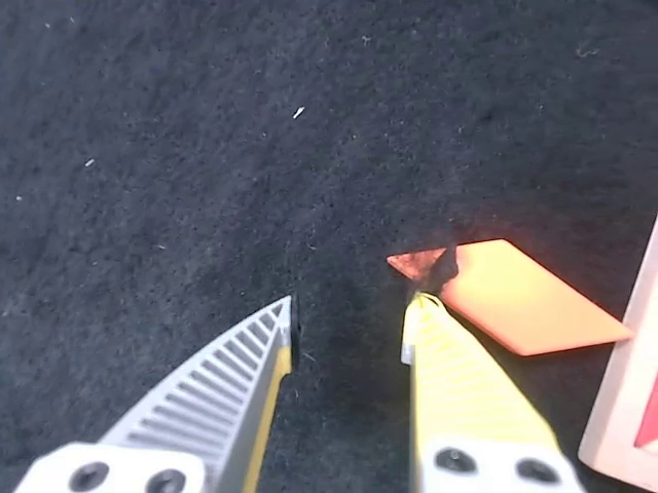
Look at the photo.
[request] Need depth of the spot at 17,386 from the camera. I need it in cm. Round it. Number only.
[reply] 14
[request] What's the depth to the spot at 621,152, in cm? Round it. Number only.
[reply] 15
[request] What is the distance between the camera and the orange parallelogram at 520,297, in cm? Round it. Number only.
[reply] 14
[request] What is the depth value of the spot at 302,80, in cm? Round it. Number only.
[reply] 14
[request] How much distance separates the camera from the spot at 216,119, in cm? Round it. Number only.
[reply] 14
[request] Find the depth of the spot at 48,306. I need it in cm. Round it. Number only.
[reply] 14
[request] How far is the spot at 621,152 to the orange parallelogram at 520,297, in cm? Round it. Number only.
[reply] 6
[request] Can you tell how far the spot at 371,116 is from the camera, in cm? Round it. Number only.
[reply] 14
